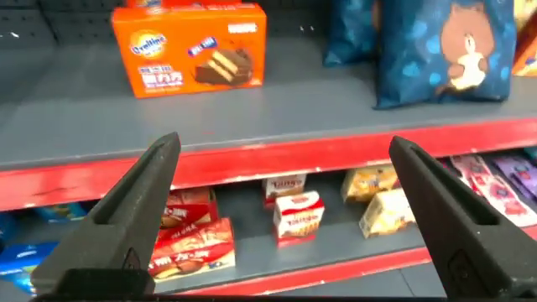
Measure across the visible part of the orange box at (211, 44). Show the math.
Actual span ≈ 17.7 cm
Edges: (121, 51), (265, 41)
Span in the image = √((265 - 121)² + (51 - 41)²) = 144 px
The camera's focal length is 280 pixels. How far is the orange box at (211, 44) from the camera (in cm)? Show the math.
Distance from the camera = focal length · actual span / span in the image = 280 · 17.7 / 144 = 34.4 cm
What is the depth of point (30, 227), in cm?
65.4
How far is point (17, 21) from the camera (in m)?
0.44
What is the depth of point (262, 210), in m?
0.72
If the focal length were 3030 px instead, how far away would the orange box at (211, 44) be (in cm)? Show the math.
Distance from the camera = focal length · actual span / span in the image = 3030 · 17.7 / 144 = 372.4 cm
